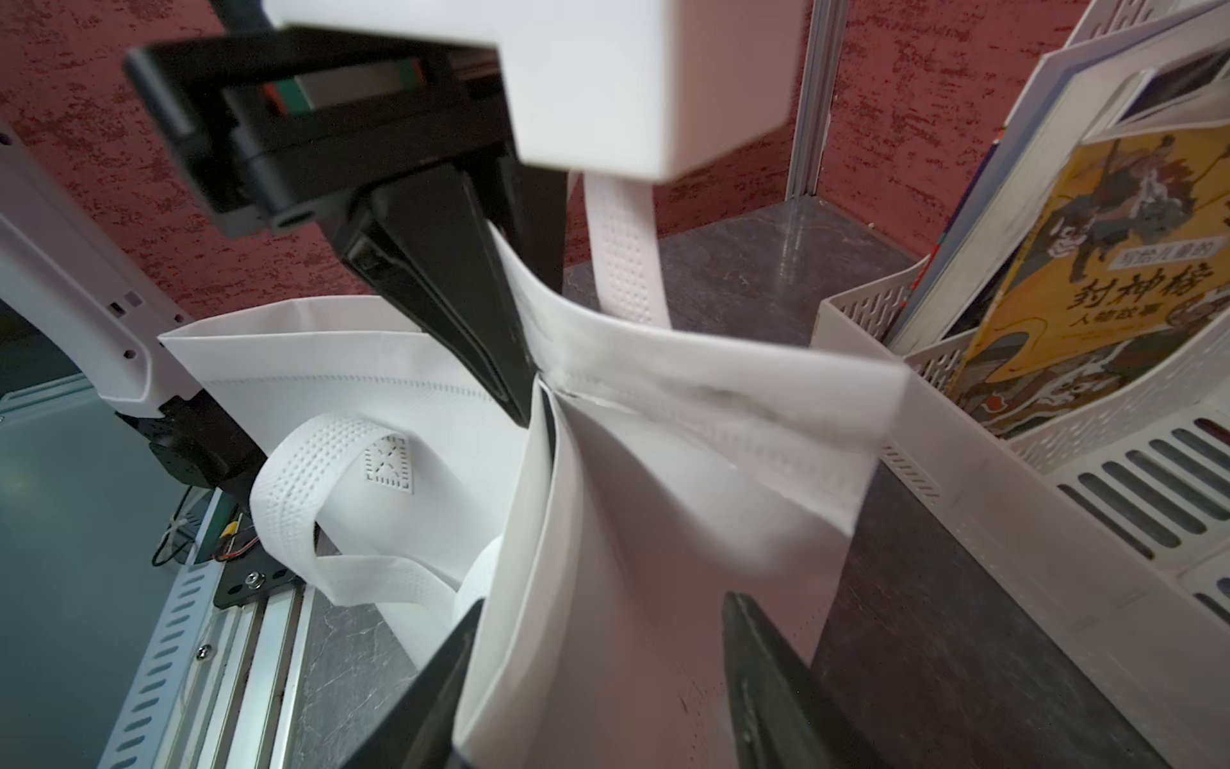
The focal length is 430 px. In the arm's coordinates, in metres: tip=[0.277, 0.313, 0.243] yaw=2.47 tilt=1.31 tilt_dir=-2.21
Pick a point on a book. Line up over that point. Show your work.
Book: at (1116, 284)
Where the gripper would land: below the picture
Offset right in the picture ≈ 0.292 m
Offset up in the picture ≈ 0.189 m
Picture right, in the arm's axes = (cos(yaw), sin(yaw)) = (cos(2.47), sin(2.47)) = (-0.783, 0.622)
Picture up, in the arm's axes = (-sin(yaw), cos(yaw)) = (-0.622, -0.783)
Move = offset right × picture right + offset up × picture up = 0.292 × (-0.783, 0.622) + 0.189 × (-0.622, -0.783) = (-0.346, 0.034) m
New position = tip + move = (0.277, 0.313) + (-0.346, 0.034) = (-0.069, 0.347) m
Distance to move = √((-0.346)² + 0.034²) = 0.348 m
Lined up before the move (within 0.02 m)? 0.348 ≥ 0.02, so no
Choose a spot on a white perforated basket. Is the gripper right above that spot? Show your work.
White perforated basket: at (1035, 500)
Where the gripper would land: below the picture
Offset right in the picture ≈ 0.229 m
Offset up in the picture ≈ 0.106 m
Picture right, in the arm's axes = (cos(yaw), sin(yaw)) = (cos(2.47), sin(2.47)) = (-0.783, 0.622)
Picture up, in the arm's axes = (-sin(yaw), cos(yaw)) = (-0.622, -0.783)
Move = offset right × picture right + offset up × picture up = 0.229 × (-0.783, 0.622) + 0.106 × (-0.622, -0.783) = (-0.245, 0.059) m
New position = tip + move = (0.277, 0.313) + (-0.245, 0.059) = (0.032, 0.372) m
Distance to move = √((-0.245)² + 0.059²) = 0.252 m
Lined up (within 0.02 m)? 0.252 ≥ 0.02, so no
